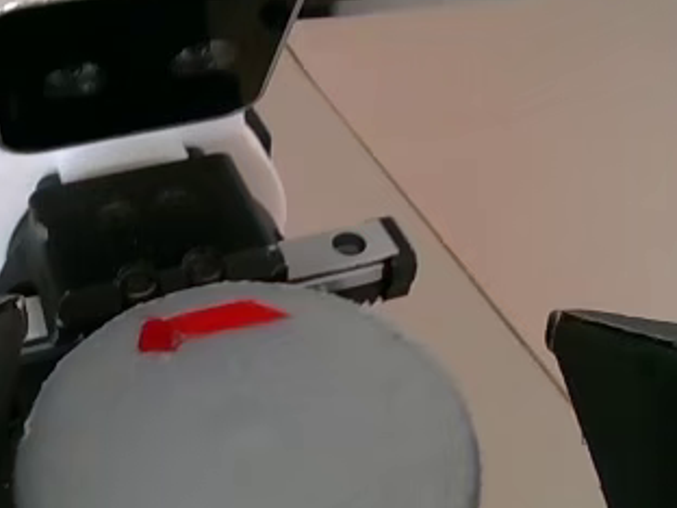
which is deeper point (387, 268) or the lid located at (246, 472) Point (387, 268) sits farther back.
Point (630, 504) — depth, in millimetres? Looks like 89 millimetres.
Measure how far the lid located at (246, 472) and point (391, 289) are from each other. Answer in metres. It comes to 0.068 metres.
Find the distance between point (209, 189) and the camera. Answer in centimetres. Roughly 14.0 centimetres from the viewpoint.
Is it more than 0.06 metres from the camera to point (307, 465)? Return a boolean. true
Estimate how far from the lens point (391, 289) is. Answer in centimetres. I'd say 14.6 centimetres.
